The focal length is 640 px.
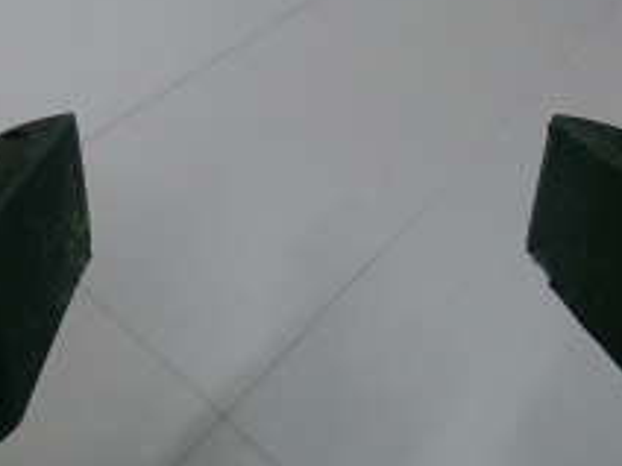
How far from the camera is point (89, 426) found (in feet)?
0.452

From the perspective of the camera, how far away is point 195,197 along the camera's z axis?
0.598ft

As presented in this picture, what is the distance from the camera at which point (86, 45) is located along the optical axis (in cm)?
22.0

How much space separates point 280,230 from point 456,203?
0.179 feet

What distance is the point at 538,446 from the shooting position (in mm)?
149

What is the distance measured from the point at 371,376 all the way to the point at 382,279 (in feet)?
0.094

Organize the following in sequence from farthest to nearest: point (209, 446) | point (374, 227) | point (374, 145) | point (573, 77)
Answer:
point (573, 77) > point (374, 145) > point (374, 227) > point (209, 446)

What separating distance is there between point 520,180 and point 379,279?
63 millimetres

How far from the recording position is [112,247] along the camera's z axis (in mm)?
167

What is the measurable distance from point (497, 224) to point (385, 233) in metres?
0.034

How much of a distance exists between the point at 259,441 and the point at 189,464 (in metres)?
0.016

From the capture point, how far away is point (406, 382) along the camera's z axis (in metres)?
0.155

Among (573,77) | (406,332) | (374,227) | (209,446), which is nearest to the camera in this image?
(209,446)

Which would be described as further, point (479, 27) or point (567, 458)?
point (479, 27)

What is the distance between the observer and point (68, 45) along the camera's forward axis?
0.716 ft

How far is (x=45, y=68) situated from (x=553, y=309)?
17.6cm

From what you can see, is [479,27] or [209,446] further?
[479,27]

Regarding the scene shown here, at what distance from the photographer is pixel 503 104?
0.743ft

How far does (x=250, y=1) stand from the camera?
0.249 meters

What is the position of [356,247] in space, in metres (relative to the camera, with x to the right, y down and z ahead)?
(0.012, 0.004, 0.178)

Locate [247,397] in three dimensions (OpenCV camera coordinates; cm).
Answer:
(-1.5, 3.8, 14.7)

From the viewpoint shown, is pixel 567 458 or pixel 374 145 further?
pixel 374 145

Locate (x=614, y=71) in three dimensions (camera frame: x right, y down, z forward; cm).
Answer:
(11.5, -6.1, 24.6)
